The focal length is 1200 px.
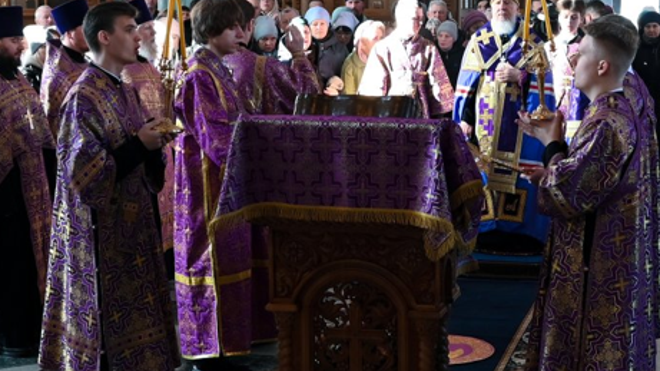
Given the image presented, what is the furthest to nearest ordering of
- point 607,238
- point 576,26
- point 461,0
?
point 461,0, point 576,26, point 607,238

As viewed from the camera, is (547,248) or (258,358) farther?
(258,358)

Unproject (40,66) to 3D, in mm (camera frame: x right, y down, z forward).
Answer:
(-1689, -696, 7067)

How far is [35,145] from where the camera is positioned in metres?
5.61

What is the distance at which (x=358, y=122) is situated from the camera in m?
3.76

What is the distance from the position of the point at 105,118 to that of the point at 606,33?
5.34ft

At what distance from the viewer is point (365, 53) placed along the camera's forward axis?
8739 millimetres

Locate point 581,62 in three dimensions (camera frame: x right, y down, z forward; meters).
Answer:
(0.77, -0.38, 3.62)

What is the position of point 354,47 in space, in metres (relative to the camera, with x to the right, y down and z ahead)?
(0.20, -1.14, 9.89)

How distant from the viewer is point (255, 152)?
3.89 meters

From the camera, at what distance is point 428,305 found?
3814 mm

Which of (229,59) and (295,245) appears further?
(229,59)

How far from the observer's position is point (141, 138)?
12.9ft

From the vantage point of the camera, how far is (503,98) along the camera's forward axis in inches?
282

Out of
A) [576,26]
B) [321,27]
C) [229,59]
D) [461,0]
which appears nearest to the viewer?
[229,59]

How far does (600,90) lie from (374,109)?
0.74 meters

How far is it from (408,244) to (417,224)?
6.6 inches

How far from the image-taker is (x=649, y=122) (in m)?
3.69

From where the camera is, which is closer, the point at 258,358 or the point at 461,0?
the point at 258,358

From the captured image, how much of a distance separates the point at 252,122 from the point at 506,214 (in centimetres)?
377

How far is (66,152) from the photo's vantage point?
3.96m

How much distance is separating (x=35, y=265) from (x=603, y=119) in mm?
3155

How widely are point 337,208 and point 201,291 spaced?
1.48 meters
